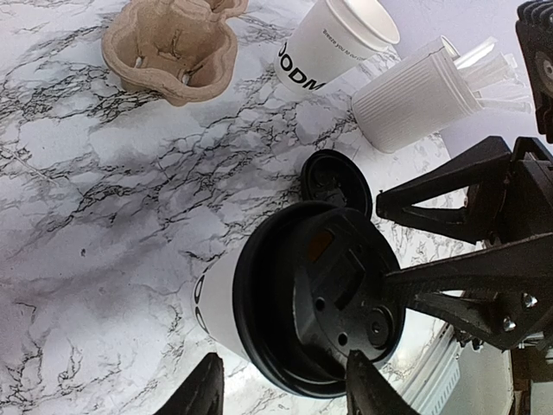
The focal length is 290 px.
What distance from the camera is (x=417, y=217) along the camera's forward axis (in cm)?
15.1

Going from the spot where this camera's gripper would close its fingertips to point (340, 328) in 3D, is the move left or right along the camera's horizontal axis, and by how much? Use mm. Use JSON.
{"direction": "right", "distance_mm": 21}

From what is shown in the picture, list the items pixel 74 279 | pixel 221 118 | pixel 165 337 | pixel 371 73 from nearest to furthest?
pixel 74 279, pixel 165 337, pixel 221 118, pixel 371 73

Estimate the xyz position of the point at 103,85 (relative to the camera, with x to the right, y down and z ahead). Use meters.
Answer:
(-0.147, -0.105, 0.194)

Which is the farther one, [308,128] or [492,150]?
[308,128]

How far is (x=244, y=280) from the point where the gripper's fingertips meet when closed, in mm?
34

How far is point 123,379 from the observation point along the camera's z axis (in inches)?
6.00

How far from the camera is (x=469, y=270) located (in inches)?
3.62

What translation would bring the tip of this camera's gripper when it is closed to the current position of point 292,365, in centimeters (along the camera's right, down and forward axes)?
(0.3, 0.2, 0.4)

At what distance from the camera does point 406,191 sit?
140mm

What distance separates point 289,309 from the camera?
0.312 ft

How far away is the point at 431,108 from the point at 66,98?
0.367 m

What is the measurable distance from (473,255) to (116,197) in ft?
0.695

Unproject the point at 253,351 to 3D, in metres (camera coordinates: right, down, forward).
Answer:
(-0.010, 0.049, 0.095)

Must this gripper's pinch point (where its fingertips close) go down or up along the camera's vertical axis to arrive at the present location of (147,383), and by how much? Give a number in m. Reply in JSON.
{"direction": "down", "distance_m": 0.062}

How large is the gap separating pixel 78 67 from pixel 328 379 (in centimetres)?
27.8

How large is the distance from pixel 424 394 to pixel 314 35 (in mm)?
463

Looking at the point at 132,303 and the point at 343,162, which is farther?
the point at 343,162

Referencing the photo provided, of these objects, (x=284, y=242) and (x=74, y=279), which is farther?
(x=74, y=279)

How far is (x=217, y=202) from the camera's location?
9.00 inches

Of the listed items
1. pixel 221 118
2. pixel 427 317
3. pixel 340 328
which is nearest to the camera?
pixel 340 328

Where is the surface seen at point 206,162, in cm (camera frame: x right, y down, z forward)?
(-6.2, -4.1, 23.2)

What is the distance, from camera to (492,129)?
509 millimetres

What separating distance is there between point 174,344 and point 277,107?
24.3 centimetres

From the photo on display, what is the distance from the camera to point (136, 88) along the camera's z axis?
0.678ft

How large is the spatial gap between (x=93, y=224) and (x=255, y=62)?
0.236m

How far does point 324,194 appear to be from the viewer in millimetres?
292
